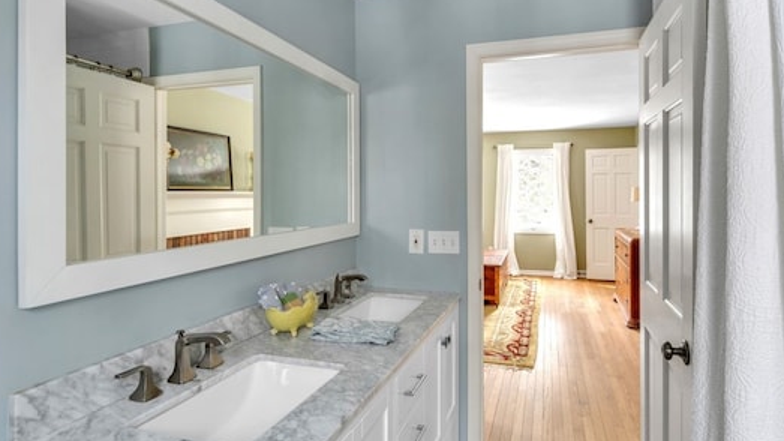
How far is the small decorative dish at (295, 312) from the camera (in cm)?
147.2
